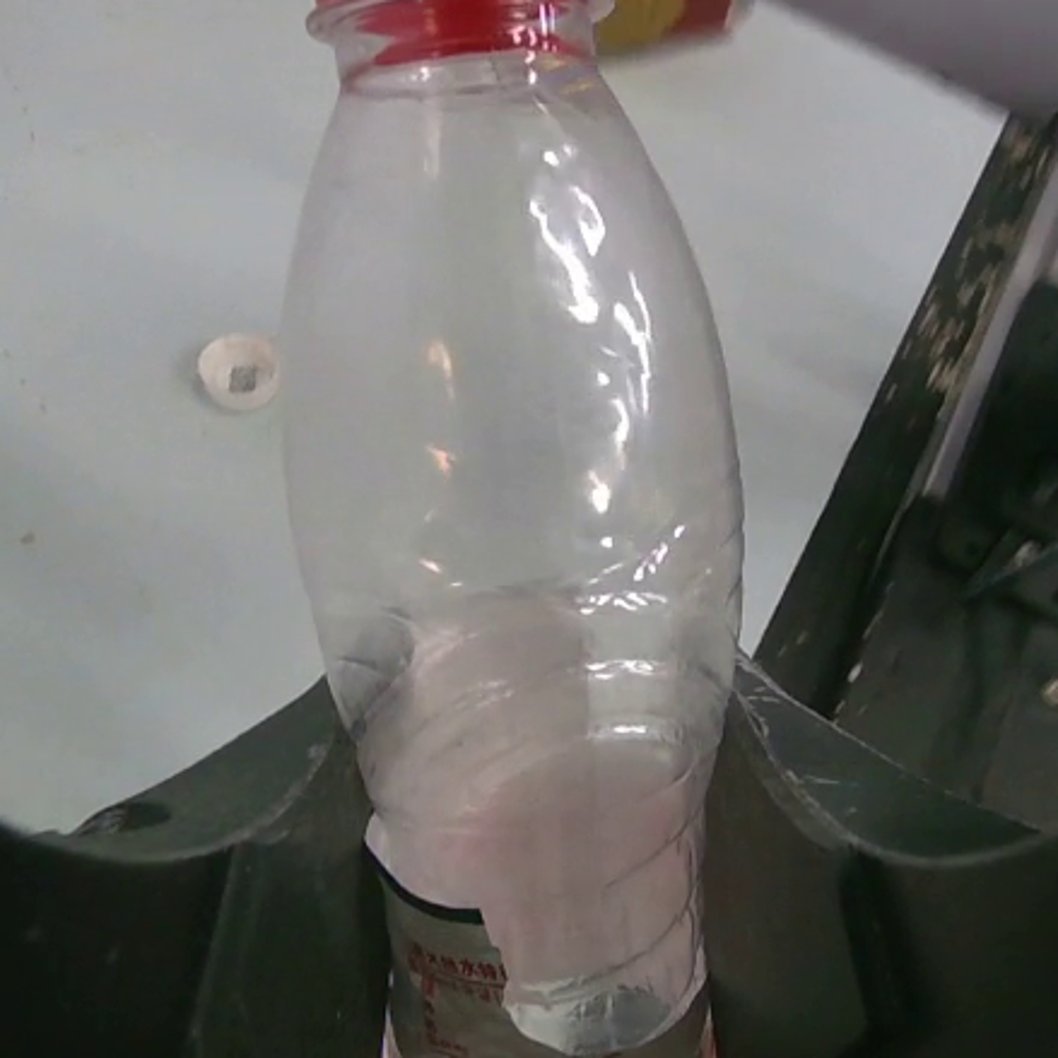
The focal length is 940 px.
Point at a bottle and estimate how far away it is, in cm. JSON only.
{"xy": [514, 384], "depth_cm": 9.2}
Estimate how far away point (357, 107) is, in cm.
9.6
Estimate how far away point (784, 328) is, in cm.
45.2
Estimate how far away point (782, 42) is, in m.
0.571
